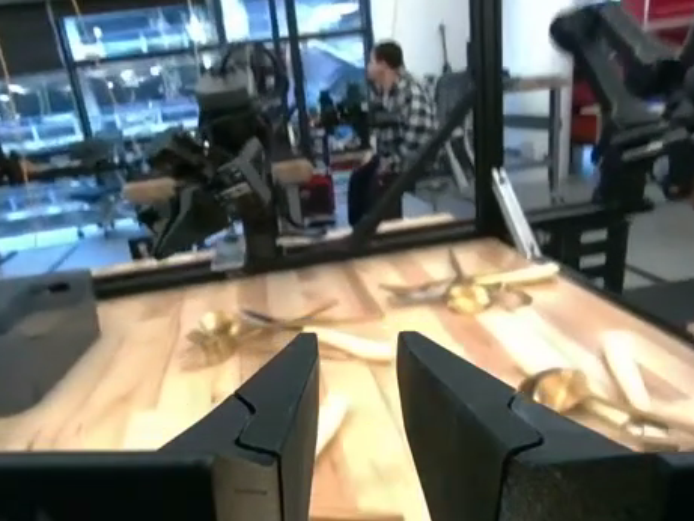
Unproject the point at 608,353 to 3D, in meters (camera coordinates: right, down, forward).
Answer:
(0.228, 0.081, 0.439)

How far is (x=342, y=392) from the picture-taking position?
1.402 feet

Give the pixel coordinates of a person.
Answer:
(398, 98)

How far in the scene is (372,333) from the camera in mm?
526

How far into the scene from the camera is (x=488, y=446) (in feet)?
0.210

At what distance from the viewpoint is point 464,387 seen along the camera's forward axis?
78mm

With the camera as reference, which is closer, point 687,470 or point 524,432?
point 687,470

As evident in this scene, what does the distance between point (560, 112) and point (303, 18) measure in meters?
2.135

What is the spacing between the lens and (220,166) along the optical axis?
1.728ft

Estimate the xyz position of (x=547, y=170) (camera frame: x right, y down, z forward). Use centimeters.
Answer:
(155.6, -69.8, 393.2)

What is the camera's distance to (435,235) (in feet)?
2.586

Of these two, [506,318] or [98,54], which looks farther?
[98,54]

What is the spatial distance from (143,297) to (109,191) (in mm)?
3330

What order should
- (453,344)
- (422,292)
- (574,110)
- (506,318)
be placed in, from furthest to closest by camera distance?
(574,110) → (422,292) → (506,318) → (453,344)

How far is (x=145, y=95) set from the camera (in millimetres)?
3639

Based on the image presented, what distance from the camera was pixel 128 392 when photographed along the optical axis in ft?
1.487

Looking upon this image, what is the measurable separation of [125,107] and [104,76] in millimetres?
262

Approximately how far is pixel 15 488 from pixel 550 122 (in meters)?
4.289
